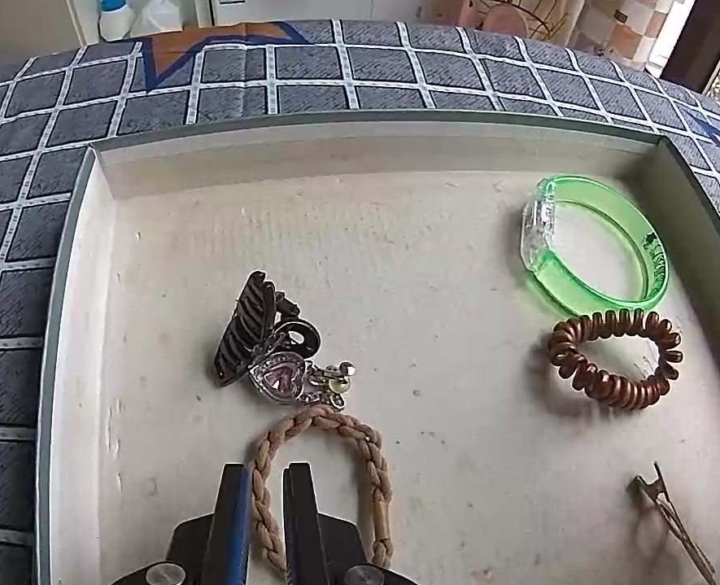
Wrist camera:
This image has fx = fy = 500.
camera range to the pink heart charm at pixel x=281, y=379 (inches):
6.4
camera depth of point x=343, y=382 (inches):
6.6
sensor-to-point x=90, y=93 distance (inches):
9.9
point x=129, y=167 distance from viewpoint (inches):
7.6
point x=670, y=207 observed depth (inches):
9.2
Euclidean distance the pink heart charm at pixel x=281, y=379 to point x=452, y=388 (inches):
2.4
camera depth of point x=364, y=414 (inches):
6.5
